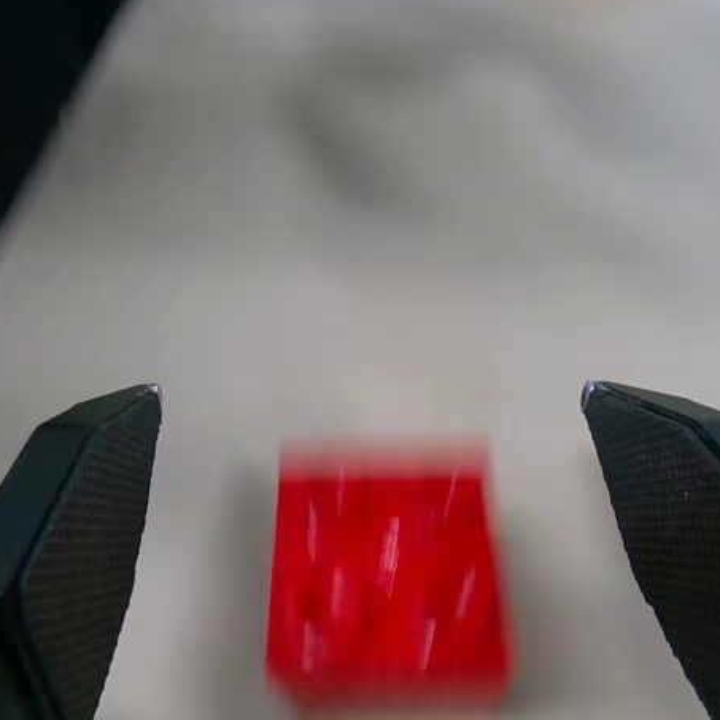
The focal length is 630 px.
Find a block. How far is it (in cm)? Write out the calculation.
Position in the image: (390, 568)
Edge pixels: (271, 578), (500, 576)
Apparent size = √((500 - 271)² + (578 - 576)²) = 229 px
Real size ≈ 3.3 cm
Depth = focal length × real size / apparent size = 630 × 3.3 / 229 = 9.1 cm
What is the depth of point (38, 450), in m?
0.071
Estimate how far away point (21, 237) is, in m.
0.187
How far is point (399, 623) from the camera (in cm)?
8.8
